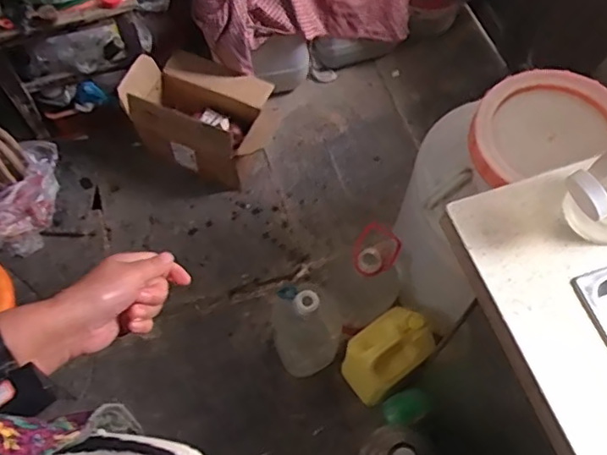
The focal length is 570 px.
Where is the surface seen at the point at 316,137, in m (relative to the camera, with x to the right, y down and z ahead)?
(0.040, -0.284, 1.796)

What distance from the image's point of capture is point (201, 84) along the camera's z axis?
162.1cm

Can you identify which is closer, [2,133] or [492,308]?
[492,308]

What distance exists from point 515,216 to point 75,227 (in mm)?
1243

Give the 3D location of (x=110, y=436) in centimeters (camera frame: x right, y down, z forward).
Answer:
(-14.8, 16.0, 43.5)

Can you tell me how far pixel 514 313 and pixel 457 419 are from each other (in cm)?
65.1

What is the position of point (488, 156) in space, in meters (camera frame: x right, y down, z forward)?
(0.316, -0.121, 0.976)

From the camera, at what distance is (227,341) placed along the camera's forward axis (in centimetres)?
144.5

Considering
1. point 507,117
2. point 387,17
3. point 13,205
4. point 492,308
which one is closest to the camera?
point 492,308

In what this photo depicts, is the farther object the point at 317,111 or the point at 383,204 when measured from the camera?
the point at 317,111

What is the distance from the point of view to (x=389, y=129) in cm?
176.2

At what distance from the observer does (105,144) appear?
167.7 cm

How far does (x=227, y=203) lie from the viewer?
1652 mm

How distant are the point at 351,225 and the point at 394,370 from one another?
503 millimetres

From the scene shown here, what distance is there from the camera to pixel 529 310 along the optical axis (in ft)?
2.379

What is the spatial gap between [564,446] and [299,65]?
1.316 metres

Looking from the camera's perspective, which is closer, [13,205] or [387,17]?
[13,205]

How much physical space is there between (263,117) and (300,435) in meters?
0.828

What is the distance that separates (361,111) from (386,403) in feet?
3.097

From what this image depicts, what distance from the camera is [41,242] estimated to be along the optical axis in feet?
5.164

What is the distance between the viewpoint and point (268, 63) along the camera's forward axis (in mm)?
1630

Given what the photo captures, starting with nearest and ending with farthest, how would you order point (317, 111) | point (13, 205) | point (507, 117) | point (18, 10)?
point (507, 117) < point (18, 10) < point (13, 205) < point (317, 111)

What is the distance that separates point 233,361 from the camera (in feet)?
4.691
